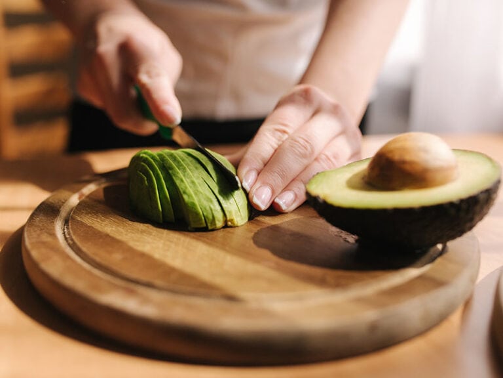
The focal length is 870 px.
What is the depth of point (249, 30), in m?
0.788
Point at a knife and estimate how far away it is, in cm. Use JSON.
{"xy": [185, 140], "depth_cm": 61.7}
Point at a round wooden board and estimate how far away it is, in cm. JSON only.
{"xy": [235, 281], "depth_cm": 47.4}
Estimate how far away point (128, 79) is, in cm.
68.2
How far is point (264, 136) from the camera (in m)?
0.611
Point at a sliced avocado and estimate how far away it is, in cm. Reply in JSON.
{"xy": [408, 203], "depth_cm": 47.0}
